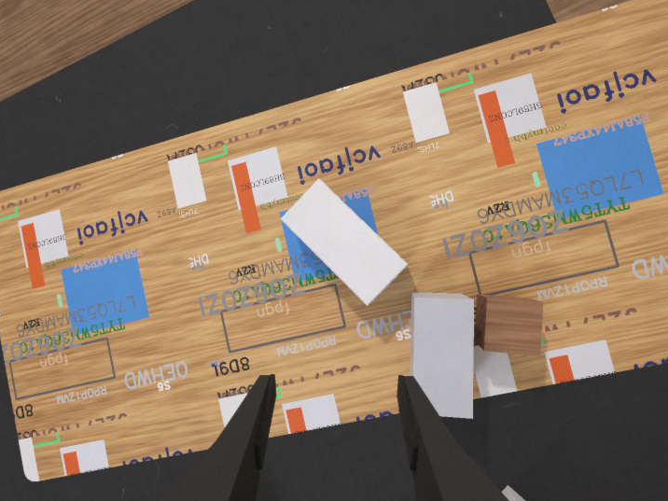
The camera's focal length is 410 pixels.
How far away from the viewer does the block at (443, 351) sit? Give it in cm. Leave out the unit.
21.8
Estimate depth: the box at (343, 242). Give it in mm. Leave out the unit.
241
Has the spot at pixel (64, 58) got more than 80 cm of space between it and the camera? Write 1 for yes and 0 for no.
1
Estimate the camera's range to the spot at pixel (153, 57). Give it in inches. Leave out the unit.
11.7
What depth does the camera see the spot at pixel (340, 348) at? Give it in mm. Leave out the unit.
270
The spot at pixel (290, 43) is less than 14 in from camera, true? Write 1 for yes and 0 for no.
1
